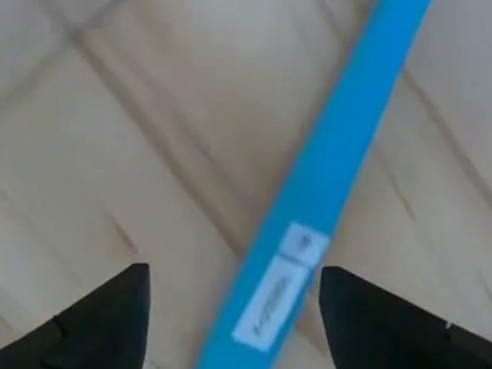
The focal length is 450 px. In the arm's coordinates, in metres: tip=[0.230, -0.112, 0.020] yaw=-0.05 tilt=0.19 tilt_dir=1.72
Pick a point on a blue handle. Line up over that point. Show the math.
Blue handle: at (266, 299)
Going straight down, the gripper lands at: (231, 244)
Offset right in the image ~ 0.010 m
Offset up in the image ~ -0.013 m
Image right, in the arm's axes = (cos(yaw), sin(yaw)) = (cos(-0.05), sin(-0.05)) = (0.999, -0.050)
Image up, in the arm's axes = (-sin(yaw), cos(yaw)) = (0.050, 0.999)
Move = offset right * image right + offset up * image up = 0.010 * (0.999, -0.050) + (-0.013) * (0.050, 0.999) = (0.009, -0.013) m
New position = tip + move = (0.230, -0.112) + (0.009, -0.013) = (0.239, -0.125) m
Length of the move = sqrt(0.009**2 + (-0.013)**2) = 0.016 m
Lined up to begin with (within 0.02 m)? 0.016 < 0.02, so yes
